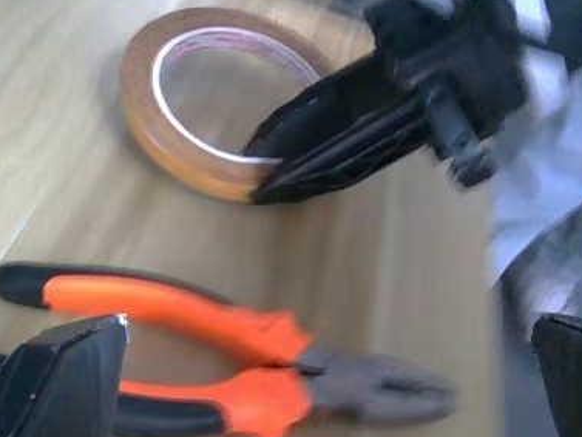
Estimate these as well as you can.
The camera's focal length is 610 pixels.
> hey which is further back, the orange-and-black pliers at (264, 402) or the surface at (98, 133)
The surface at (98, 133).
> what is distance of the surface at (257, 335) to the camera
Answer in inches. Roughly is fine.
8 inches.
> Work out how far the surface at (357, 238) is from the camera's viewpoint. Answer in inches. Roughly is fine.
10 inches.
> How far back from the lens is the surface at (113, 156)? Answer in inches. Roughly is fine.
10 inches.
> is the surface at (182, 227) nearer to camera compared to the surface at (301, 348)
No.
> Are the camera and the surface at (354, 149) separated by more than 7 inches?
Yes.
